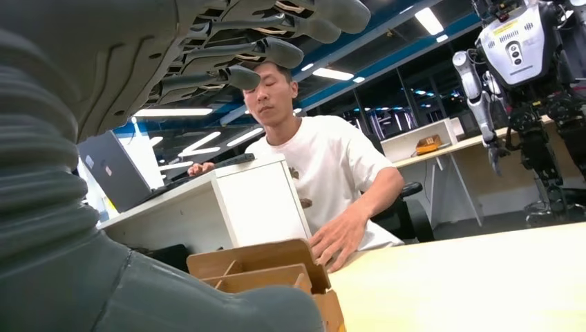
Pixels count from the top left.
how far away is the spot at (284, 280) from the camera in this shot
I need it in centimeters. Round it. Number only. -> 25
